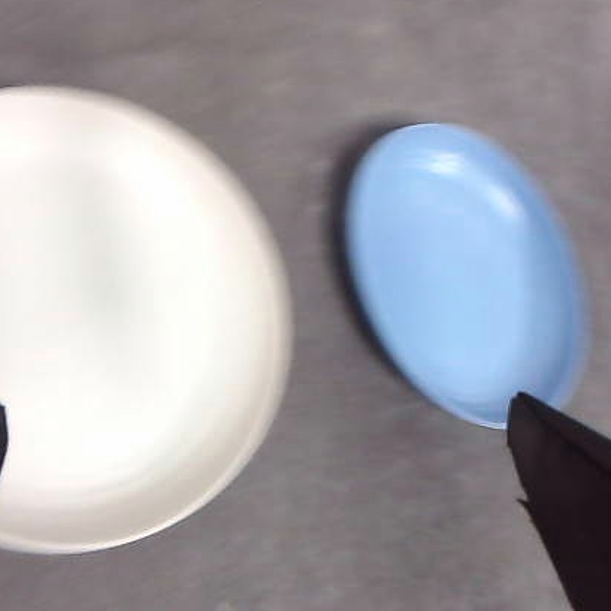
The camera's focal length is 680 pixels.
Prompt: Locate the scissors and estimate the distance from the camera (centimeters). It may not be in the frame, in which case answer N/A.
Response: N/A

